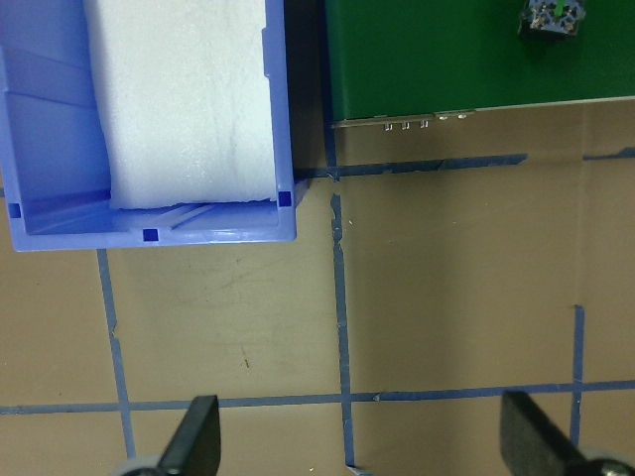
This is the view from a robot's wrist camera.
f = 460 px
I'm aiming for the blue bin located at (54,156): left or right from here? left
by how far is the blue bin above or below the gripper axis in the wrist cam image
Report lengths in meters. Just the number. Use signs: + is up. +0.10
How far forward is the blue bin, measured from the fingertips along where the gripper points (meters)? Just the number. 0.21
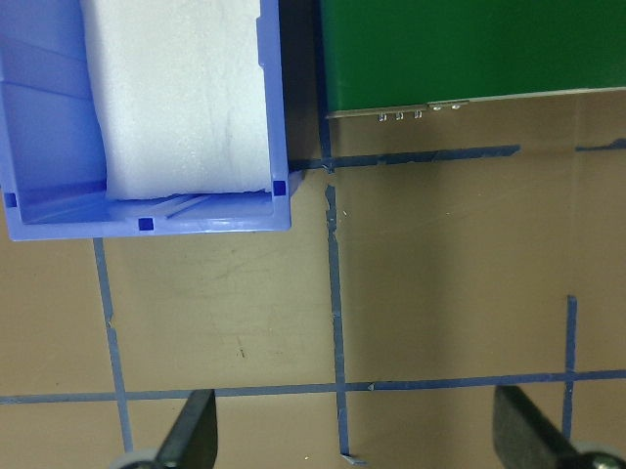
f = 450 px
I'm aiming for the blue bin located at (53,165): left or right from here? left
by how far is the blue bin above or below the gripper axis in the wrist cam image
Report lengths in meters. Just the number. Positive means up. +0.09
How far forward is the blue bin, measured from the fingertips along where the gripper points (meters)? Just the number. 0.20
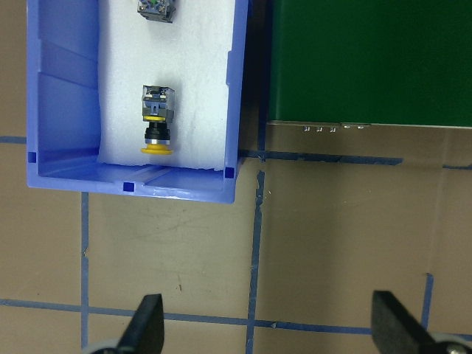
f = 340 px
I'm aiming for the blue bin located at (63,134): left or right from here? left
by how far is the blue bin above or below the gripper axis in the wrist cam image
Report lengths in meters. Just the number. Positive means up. +0.08
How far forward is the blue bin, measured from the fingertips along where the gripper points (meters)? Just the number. 0.21
